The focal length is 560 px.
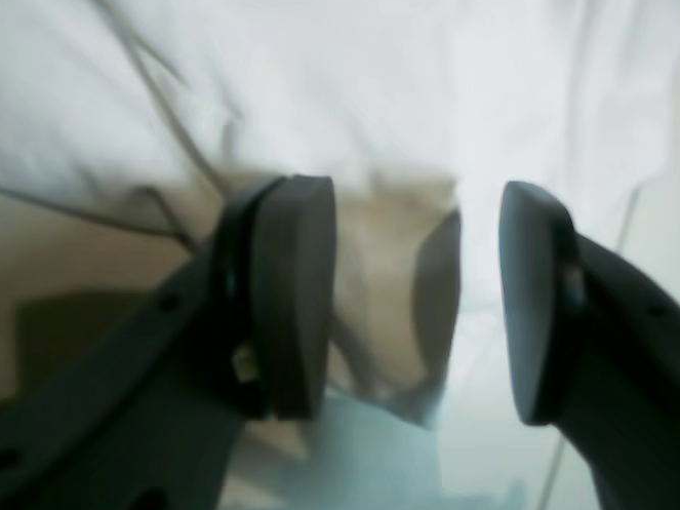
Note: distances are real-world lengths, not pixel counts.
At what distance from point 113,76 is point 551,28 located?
0.390 ft

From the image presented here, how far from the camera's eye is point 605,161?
0.551 feet

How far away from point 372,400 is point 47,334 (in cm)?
8.5

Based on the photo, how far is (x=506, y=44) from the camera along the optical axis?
0.158 meters

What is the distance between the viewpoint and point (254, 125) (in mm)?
148

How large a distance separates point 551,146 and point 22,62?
138 millimetres

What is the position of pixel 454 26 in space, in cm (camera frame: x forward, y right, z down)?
(15.5, 3.2, -6.4)

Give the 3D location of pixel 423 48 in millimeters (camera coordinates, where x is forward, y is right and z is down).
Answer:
(154, 23, -57)

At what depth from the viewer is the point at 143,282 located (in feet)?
0.486

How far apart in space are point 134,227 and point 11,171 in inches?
1.12

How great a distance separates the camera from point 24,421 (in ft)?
0.213

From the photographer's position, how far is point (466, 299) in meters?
0.165

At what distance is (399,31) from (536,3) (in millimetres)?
43

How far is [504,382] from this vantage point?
0.171 meters

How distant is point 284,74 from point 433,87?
0.041 metres

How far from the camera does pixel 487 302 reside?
16.6cm

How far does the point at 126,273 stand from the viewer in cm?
14.7

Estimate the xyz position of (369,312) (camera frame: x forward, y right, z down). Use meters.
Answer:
(0.160, 0.009, 0.016)
